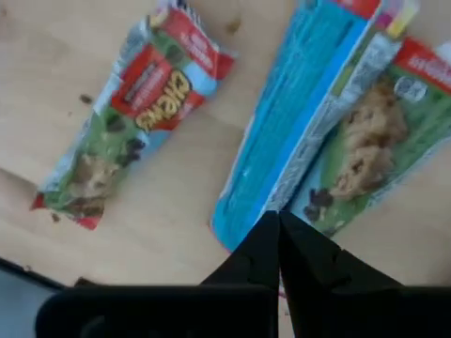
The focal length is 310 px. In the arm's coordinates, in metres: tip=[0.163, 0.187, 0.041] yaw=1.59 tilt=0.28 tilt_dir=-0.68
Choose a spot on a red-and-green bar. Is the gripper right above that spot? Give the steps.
Red-and-green bar: at (130, 103)
Spot straight below the gripper: (285, 177)
Offset right in the picture ≈ -0.072 m
Offset up in the picture ≈ 0.026 m
Picture right, in the arm's axes = (cos(yaw), sin(yaw)) = (cos(1.59), sin(1.59)) = (-0.019, 1.000)
Picture up, in the arm's axes = (-sin(yaw), cos(yaw)) = (-1.000, -0.019)
Move = offset right × picture right + offset up × picture up = -0.072 × (-0.019, 1.000) + 0.026 × (-1.000, -0.019) = (-0.025, -0.072) m
New position = tip + move = (0.163, 0.187) + (-0.025, -0.072) = (0.138, 0.115) m
Distance to move = √((-0.025)² + (-0.072)²) = 0.076 m
Lined up (within 0.02 m)? 0.076 ≥ 0.02, so no
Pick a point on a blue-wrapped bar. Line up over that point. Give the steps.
Blue-wrapped bar: at (299, 122)
Spot straight below the gripper: (285, 177)
Offset right in the picture ≈ 0.003 m
Offset up in the picture ≈ 0.025 m
Picture right, in the arm's axes = (cos(yaw), sin(yaw)) = (cos(1.59), sin(1.59)) = (-0.019, 1.000)
Picture up, in the arm's axes = (-sin(yaw), cos(yaw)) = (-1.000, -0.019)
Move = offset right × picture right + offset up × picture up = 0.003 × (-0.019, 1.000) + 0.025 × (-1.000, -0.019) = (-0.025, 0.003) m
New position = tip + move = (0.163, 0.187) + (-0.025, 0.003) = (0.138, 0.190) m
Distance to move = √((-0.025)² + 0.003²) = 0.025 m
Already lined up (within 0.02 m)? 0.025 ≥ 0.02, so no
